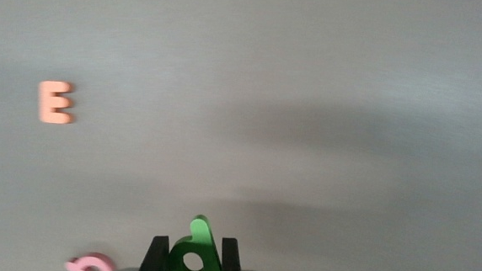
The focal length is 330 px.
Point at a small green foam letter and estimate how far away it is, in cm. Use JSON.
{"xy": [200, 243], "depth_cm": 15.3}
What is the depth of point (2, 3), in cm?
24.0
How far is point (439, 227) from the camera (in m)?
0.23
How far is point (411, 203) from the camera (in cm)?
23.3
